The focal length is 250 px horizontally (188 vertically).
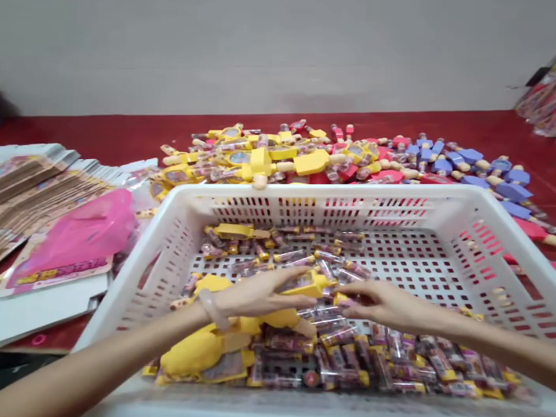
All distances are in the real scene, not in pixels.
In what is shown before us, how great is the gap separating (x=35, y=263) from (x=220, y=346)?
0.516 meters

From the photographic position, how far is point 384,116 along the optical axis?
1.015 metres

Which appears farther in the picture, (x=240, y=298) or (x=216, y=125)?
(x=216, y=125)

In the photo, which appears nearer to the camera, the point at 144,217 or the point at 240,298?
the point at 240,298

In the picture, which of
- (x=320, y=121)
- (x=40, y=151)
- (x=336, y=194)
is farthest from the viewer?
(x=320, y=121)

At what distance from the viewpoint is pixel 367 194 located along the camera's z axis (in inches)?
19.20

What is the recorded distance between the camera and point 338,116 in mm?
1048

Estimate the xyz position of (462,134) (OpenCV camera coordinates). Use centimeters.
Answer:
(71.4, -38.3, 92.8)

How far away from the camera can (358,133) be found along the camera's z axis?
0.960 meters

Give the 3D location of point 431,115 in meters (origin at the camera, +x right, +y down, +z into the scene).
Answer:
(0.646, -0.521, 1.008)

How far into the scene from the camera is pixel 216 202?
53.5 centimetres

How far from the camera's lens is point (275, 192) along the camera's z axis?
47.5cm

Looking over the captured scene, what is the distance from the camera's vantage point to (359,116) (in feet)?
3.386

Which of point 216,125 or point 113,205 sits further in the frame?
point 216,125

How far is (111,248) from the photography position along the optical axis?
58.0 cm

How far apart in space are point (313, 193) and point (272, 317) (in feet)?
0.982

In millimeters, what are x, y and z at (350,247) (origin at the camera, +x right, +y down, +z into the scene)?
(167, 116, 563)

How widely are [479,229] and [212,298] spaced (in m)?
0.488

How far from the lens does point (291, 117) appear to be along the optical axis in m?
1.053

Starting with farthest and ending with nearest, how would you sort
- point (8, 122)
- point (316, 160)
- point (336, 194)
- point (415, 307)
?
point (8, 122), point (316, 160), point (336, 194), point (415, 307)

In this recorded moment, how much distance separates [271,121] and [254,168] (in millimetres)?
688

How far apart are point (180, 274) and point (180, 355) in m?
0.194

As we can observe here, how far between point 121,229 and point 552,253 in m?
0.982
